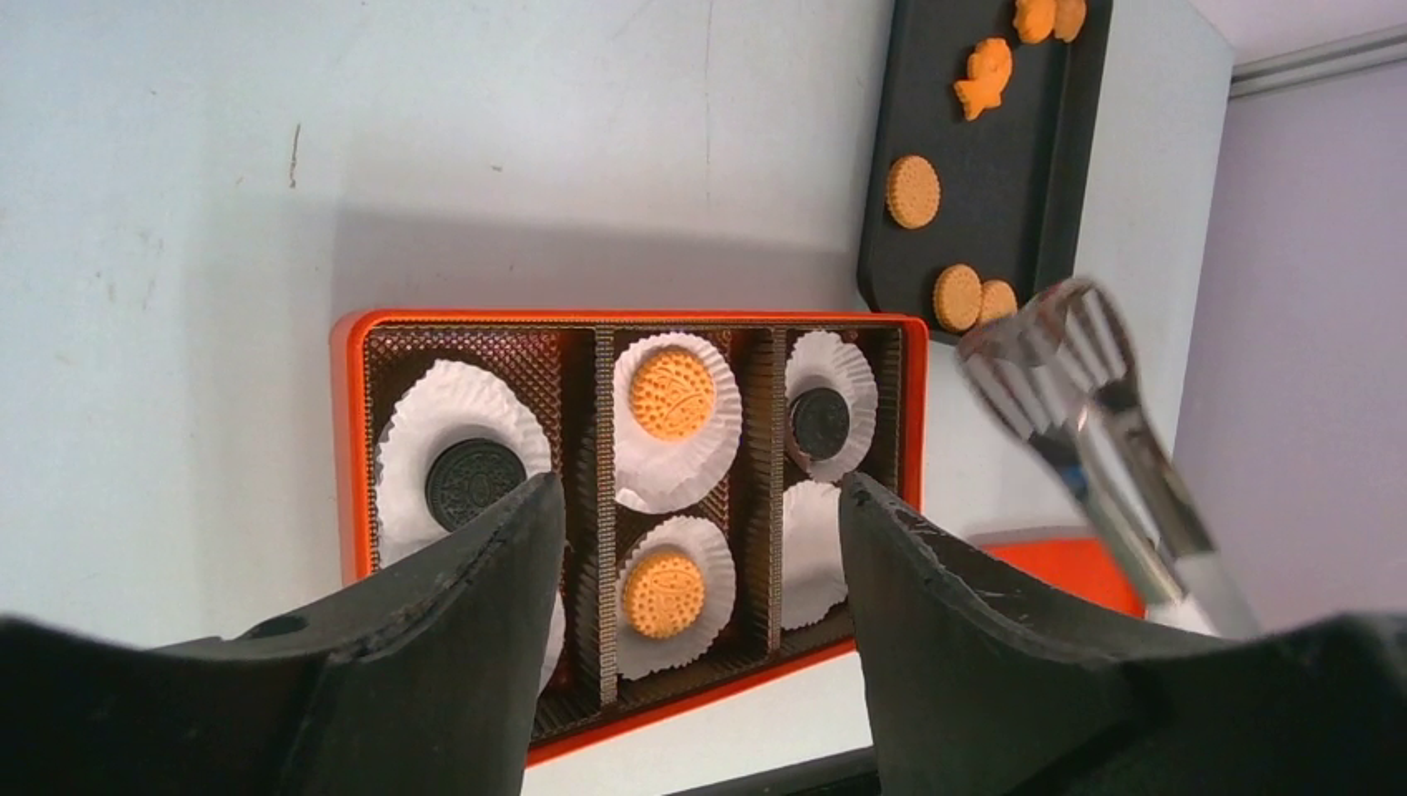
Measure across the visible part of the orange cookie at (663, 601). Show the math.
Actual span ~ 4.8 cm
Endpoints: (663, 553), (663, 637)
Span in pixels = 637 - 553 = 84 px
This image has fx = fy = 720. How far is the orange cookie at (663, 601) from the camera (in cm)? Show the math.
Depth = focal length * actual span / span in pixels = 720 * 4.8 / 84 = 41.1 cm
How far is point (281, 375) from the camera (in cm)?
29.3
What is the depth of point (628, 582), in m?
0.38
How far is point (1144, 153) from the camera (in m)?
0.68
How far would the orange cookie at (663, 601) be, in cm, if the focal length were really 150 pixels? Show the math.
Depth = focal length * actual span / span in pixels = 150 * 4.8 / 84 = 8.6 cm
